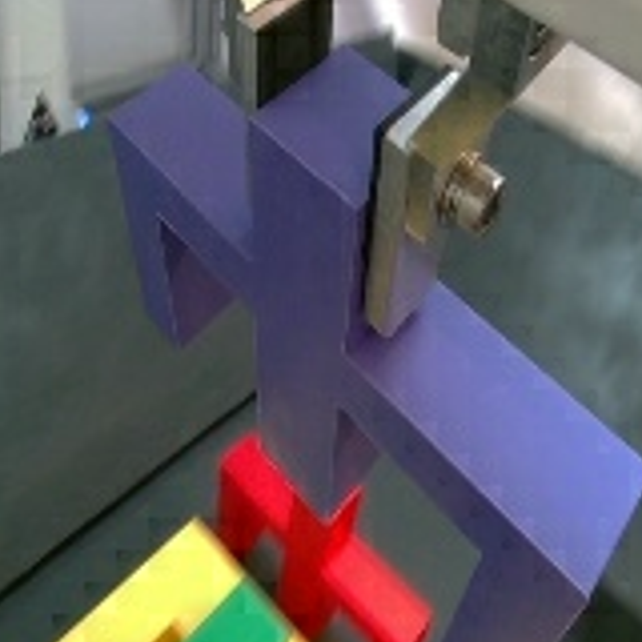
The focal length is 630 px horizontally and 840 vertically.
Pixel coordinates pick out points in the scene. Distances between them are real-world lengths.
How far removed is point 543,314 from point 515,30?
1.903ft

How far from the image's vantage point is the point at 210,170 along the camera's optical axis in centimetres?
17.5

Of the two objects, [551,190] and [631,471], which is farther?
[551,190]

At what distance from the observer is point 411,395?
0.465 feet

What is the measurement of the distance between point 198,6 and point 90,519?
791 millimetres

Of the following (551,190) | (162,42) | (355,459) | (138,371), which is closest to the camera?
(355,459)

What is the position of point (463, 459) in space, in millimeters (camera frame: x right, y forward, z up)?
(30, 135, -22)

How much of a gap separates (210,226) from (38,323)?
0.32 meters

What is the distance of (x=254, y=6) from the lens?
0.428 feet

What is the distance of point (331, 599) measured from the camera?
1.264 ft

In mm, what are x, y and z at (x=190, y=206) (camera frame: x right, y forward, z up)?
(-35, 170, 23)

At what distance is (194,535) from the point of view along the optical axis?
1.302ft

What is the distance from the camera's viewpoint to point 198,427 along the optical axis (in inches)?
20.36

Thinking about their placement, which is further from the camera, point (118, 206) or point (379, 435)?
point (118, 206)

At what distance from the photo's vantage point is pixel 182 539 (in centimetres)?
39.4

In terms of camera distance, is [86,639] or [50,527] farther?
[50,527]

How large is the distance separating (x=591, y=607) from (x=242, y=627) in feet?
0.89

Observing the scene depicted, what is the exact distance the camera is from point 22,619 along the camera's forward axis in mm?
399

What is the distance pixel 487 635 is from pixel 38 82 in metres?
0.57

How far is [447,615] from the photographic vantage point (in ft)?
1.51

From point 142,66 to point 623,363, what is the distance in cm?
84.7

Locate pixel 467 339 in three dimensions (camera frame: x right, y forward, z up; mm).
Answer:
(35, 151, -3)

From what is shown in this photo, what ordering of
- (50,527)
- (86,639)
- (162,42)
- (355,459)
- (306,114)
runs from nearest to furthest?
(306,114) < (355,459) < (86,639) < (50,527) < (162,42)
